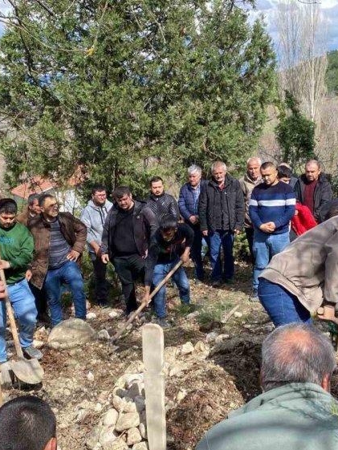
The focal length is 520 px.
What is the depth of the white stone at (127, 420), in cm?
379.9
